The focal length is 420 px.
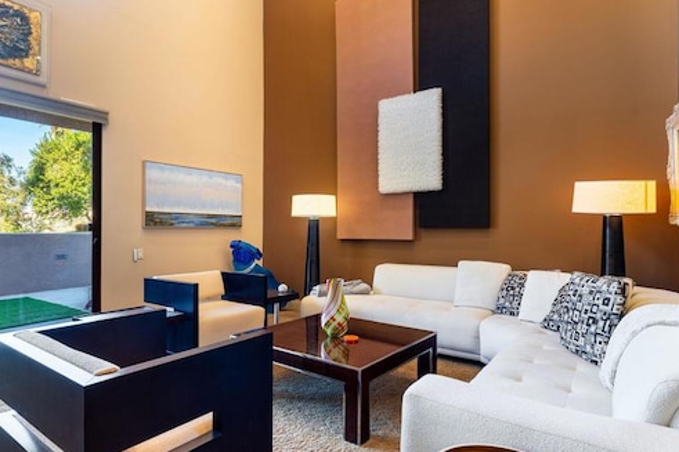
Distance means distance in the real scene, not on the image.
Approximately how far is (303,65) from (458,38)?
2.08 metres

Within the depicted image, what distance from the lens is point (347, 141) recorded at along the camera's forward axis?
16.7ft

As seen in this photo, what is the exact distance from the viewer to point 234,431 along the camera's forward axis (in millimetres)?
1497

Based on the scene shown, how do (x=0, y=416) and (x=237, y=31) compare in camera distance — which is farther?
(x=237, y=31)

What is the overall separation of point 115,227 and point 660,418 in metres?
4.35

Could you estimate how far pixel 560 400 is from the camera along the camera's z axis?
182 centimetres

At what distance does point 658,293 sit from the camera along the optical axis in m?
2.81

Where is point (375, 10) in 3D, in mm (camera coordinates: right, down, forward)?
(407, -2517, 4935)

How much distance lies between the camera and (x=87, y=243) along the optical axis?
395 centimetres

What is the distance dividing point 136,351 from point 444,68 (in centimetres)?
396

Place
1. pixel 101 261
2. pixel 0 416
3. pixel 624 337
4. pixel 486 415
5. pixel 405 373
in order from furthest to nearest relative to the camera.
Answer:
1. pixel 101 261
2. pixel 405 373
3. pixel 624 337
4. pixel 0 416
5. pixel 486 415

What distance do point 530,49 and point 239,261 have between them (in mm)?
3856

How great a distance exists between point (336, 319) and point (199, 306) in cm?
146

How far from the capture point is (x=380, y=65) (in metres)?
4.89

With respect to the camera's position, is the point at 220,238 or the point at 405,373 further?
the point at 220,238

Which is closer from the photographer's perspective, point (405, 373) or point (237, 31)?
point (405, 373)

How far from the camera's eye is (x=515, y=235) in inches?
164

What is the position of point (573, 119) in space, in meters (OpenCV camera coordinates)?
(2.08, -0.95, 3.91)

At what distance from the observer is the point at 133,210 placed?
14.1 ft

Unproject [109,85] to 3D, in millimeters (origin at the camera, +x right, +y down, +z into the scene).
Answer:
(-2330, -1429, 4082)

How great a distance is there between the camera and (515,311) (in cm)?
355

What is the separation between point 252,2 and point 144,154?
2923mm

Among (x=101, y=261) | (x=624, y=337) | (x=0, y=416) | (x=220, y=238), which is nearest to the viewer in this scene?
(x=0, y=416)
